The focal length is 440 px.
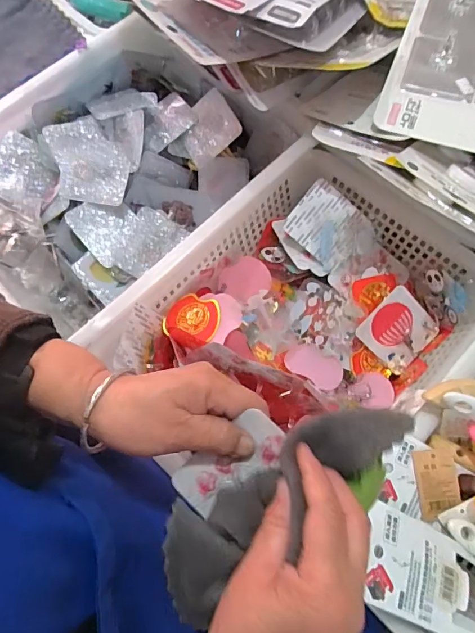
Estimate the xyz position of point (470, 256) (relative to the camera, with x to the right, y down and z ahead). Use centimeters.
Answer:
(25.6, -6.7, 48.5)

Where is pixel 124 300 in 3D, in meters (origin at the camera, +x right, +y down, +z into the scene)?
(-0.115, -0.016, 0.446)

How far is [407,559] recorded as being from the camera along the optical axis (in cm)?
33.8

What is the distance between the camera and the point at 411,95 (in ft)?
1.579

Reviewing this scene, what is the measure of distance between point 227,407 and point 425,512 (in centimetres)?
23.5

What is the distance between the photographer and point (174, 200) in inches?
21.78

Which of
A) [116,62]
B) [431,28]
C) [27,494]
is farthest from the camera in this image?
[116,62]

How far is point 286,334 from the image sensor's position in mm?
509

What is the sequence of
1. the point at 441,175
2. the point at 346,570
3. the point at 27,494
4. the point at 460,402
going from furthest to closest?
the point at 441,175 > the point at 460,402 > the point at 27,494 > the point at 346,570

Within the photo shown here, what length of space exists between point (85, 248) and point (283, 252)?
0.240 meters

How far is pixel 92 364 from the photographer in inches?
11.33

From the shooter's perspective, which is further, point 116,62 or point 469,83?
point 116,62

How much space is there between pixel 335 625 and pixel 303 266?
14.75 inches

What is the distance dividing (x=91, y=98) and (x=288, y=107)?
28.1 cm

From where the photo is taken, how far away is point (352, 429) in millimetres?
274

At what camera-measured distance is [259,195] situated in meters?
0.497

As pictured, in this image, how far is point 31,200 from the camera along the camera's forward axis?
53.7 cm

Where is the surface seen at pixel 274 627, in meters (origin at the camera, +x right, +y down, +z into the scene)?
(0.018, 0.149, 0.210)

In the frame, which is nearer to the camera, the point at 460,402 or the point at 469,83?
the point at 460,402

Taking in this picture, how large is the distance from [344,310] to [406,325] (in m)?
0.073

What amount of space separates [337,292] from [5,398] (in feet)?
1.182

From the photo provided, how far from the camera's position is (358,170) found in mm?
521

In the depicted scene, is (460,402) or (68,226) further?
(68,226)
